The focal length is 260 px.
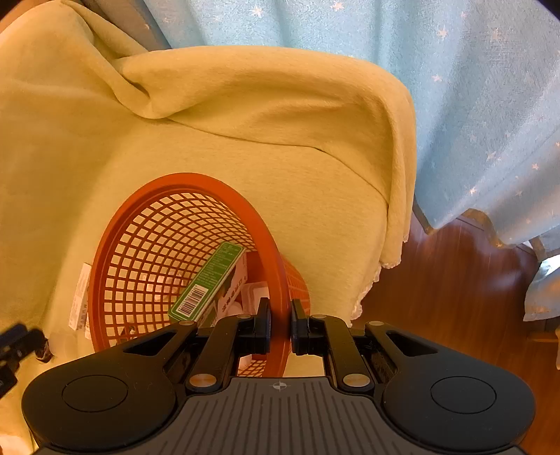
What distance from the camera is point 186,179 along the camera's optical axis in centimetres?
14.3

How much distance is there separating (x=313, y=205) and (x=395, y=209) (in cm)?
13.2

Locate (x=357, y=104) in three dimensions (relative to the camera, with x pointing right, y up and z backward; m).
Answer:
(0.104, 0.146, -0.266)

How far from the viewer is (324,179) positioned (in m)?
0.358

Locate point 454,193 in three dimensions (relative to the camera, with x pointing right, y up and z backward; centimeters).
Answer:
(39.3, 6.4, -42.7)

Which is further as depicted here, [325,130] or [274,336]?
[325,130]

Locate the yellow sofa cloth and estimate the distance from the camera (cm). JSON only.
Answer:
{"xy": [245, 115], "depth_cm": 34.9}

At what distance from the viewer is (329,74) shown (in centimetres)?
24.7

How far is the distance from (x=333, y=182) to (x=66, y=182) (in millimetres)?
579

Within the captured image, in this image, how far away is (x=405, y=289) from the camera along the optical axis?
0.625 m

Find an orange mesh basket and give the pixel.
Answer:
(182, 196)

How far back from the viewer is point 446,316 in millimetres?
570

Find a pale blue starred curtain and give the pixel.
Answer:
(472,88)

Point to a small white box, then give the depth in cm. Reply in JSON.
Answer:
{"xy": [80, 297], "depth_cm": 37.8}

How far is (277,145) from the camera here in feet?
1.255

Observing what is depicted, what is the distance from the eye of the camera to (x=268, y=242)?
11.8cm

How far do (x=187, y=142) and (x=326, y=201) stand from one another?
270 millimetres

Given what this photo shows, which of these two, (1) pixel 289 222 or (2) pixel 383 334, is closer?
(2) pixel 383 334

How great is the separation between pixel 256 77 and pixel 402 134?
204 mm

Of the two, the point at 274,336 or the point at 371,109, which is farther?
the point at 371,109

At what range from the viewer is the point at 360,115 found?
0.279m
